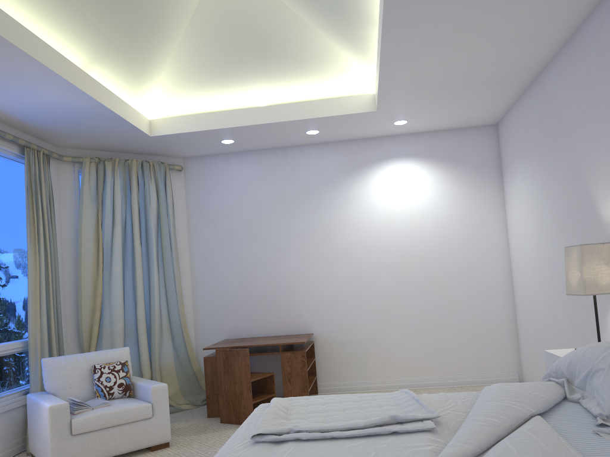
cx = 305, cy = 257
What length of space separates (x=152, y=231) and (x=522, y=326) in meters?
3.59

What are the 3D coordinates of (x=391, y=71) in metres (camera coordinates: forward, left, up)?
(3.63, -0.60, 1.28)

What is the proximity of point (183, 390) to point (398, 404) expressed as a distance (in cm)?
340

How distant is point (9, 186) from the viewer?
13.7 feet

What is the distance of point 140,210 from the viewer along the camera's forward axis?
5.09 meters

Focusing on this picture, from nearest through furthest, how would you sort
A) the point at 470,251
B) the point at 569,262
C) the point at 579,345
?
1. the point at 569,262
2. the point at 579,345
3. the point at 470,251

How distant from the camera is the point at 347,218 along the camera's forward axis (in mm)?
5274

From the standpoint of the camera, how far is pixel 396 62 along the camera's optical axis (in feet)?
11.5

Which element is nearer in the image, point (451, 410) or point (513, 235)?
point (451, 410)

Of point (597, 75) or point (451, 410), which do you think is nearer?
point (451, 410)

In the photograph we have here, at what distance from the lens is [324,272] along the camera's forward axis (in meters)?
5.28

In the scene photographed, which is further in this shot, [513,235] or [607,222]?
[513,235]

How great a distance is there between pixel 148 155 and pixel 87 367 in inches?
90.7

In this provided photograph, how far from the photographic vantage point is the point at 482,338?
5073 millimetres

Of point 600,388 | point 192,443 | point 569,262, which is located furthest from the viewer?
point 192,443

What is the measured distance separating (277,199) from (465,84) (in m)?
2.15

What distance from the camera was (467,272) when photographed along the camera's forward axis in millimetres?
5116

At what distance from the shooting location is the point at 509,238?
5.07 metres

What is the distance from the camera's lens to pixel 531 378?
4738 millimetres

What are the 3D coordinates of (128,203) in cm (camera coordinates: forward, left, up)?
(503, 169, 51)

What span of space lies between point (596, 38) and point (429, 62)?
99 cm

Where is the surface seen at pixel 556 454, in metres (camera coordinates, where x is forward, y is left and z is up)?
(1.45, -0.69, -0.54)

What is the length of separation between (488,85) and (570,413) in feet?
9.19
